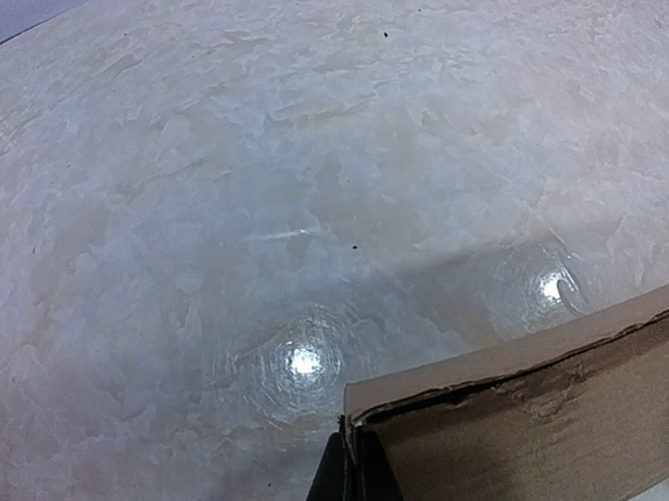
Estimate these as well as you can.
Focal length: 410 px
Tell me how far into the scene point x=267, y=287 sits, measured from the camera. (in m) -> 0.226 meters
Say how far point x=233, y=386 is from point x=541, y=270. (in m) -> 0.182 meters
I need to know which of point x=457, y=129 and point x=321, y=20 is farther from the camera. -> point x=321, y=20
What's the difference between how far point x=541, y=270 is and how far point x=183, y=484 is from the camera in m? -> 0.038 meters
